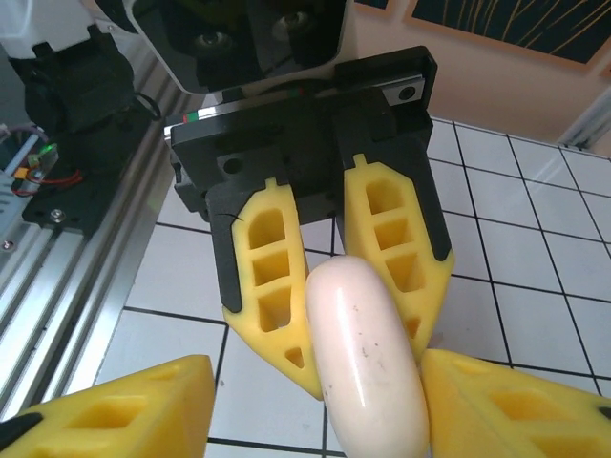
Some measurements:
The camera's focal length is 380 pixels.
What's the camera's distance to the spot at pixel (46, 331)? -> 32.8 cm.
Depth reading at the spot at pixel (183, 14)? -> 7.3 cm.
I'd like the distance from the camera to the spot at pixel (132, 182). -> 43.3 cm.
